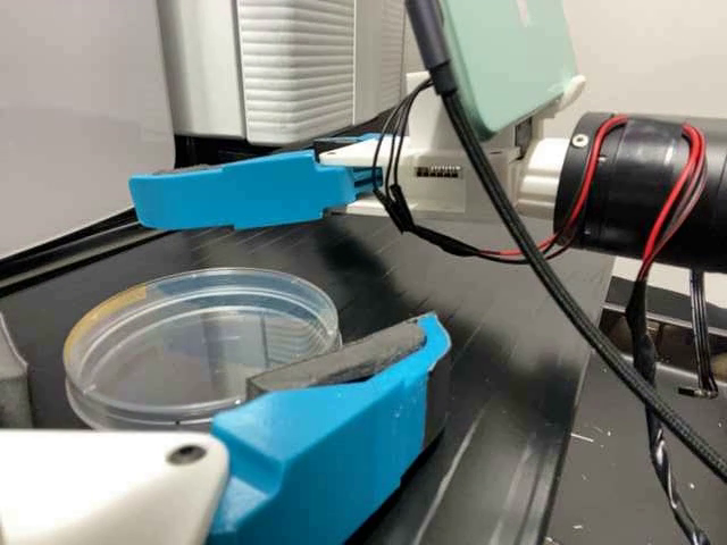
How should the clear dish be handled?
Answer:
Gently, by its sides, keeping it level.
Estimate the distance from the camera to the spot at [615, 360]. Report lengths in centimeters. Return JSON.
Answer:
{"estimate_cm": 15}
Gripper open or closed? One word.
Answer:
Open
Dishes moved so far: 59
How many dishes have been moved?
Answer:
59 dishes
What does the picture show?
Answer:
Blue-tipped gripper fingers are on either side of a clear round dish on a dark surface, with a phone, cables and white equipment nearby.
